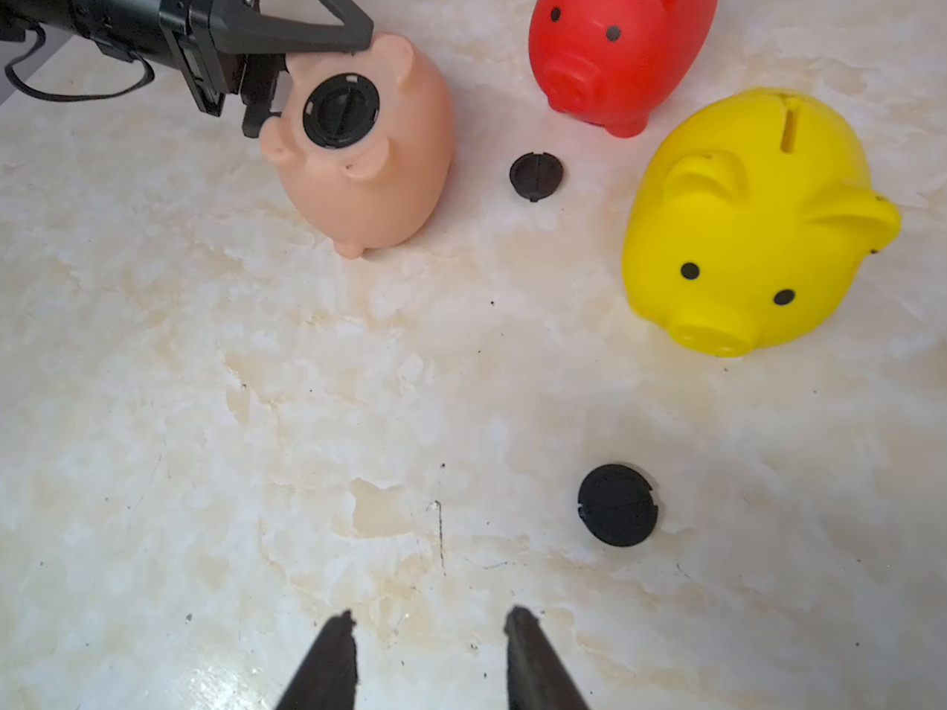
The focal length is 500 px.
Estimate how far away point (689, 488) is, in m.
0.254
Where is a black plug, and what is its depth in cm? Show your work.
Position in the image: (341, 110)
Opposite edges: (303, 112), (378, 112)
Apparent span = 378 - 303 = 75 px
Actual span ~ 4.3 cm
Depth = focal length * actual span / apparent span = 500 * 4.3 / 75 = 28.7 cm
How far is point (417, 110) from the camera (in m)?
0.274
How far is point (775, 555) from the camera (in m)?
0.236
